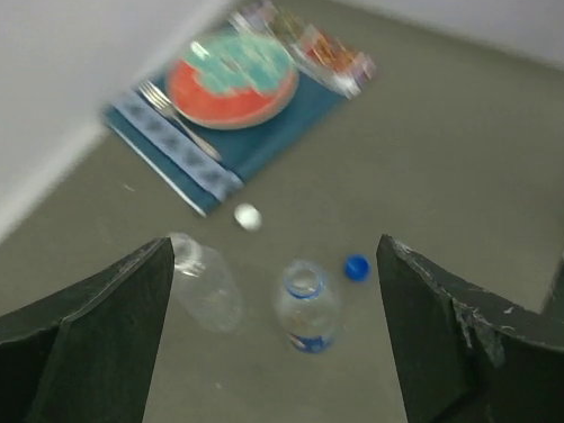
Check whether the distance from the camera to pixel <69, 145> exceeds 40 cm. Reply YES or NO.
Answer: YES
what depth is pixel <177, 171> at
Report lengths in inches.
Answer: 27.2 in
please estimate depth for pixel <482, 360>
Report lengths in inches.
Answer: 3.2 in
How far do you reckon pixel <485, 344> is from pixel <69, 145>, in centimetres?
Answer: 78.0 cm
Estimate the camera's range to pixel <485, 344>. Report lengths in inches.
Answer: 3.1 in
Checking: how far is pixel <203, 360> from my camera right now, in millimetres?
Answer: 554 mm
